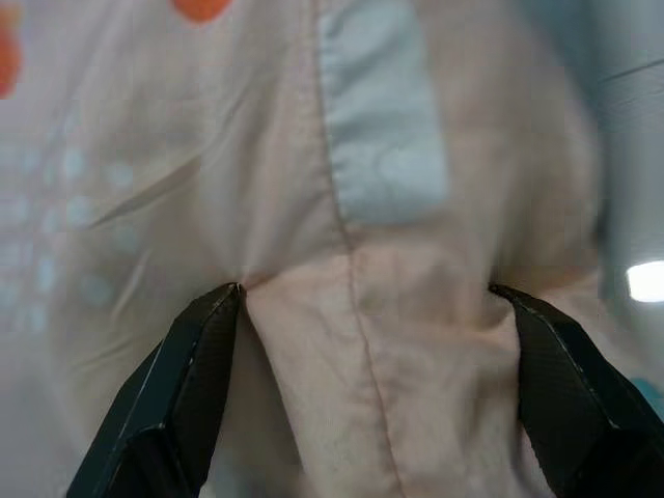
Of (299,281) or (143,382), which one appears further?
(299,281)

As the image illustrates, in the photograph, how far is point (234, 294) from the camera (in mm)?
98

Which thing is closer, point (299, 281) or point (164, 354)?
point (164, 354)

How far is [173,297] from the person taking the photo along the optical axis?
105mm

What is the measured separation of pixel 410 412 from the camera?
88 millimetres

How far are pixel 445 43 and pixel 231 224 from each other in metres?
0.06

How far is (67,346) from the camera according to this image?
0.324 ft

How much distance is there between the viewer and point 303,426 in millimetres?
93

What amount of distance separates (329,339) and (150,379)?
37 millimetres

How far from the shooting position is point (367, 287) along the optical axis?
0.09 m

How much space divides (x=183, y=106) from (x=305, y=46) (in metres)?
0.03

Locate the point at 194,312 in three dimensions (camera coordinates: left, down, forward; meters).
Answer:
(0.028, 0.014, 0.087)

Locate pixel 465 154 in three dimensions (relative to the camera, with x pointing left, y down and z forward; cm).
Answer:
(-2.9, -2.0, 9.3)

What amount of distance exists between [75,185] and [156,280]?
0.03 meters

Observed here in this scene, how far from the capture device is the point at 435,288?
94mm

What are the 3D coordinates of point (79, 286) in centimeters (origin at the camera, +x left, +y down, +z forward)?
(5.9, 1.0, 9.9)

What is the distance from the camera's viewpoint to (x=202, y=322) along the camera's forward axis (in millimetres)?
84

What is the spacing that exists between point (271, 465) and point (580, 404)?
0.07 meters

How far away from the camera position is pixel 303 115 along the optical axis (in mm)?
92

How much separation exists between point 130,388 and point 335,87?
7.1 centimetres

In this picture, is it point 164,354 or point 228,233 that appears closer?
point 164,354
